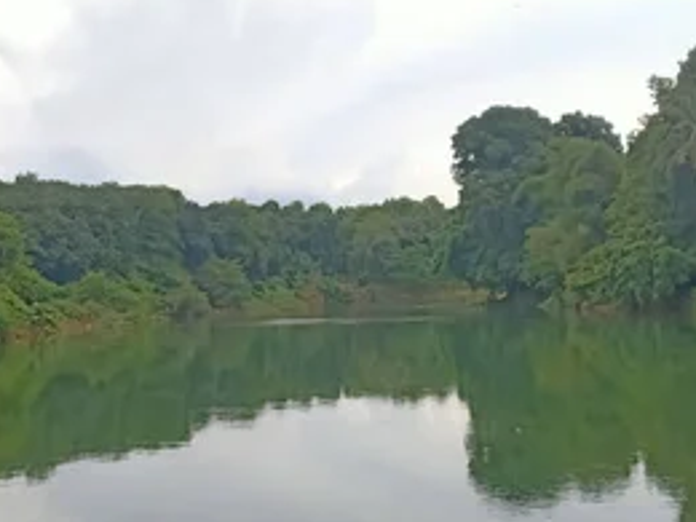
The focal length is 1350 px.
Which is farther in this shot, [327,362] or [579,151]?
[579,151]

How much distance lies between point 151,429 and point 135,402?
4373mm

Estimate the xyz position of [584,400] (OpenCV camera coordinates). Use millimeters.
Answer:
(3889, 2290, 22439)

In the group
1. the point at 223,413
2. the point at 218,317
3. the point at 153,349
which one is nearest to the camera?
the point at 223,413

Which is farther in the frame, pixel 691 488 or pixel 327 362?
pixel 327 362

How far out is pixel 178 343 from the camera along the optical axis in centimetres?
4709

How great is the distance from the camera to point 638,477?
1465cm

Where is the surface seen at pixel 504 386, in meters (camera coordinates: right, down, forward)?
(2.95, 2.38, 25.71)

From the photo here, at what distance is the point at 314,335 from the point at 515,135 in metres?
32.2

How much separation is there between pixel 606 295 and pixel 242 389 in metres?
32.8

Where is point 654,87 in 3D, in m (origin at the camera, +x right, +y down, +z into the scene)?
(13.36, -7.60, 59.64)

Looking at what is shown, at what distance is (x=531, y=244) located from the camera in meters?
64.5

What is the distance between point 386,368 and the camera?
3265 centimetres

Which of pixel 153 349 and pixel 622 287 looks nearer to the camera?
pixel 153 349

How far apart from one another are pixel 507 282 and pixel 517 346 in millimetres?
36743

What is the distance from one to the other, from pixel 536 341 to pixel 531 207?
3189 cm

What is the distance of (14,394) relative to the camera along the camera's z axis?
26.8 m

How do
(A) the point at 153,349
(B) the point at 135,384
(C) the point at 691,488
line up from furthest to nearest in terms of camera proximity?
(A) the point at 153,349 → (B) the point at 135,384 → (C) the point at 691,488

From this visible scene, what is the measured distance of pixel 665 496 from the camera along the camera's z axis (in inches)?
531

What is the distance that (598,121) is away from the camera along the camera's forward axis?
263 ft

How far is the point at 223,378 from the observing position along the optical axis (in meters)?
30.9

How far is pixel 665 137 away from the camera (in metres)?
57.1

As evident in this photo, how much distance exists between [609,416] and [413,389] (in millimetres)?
7040
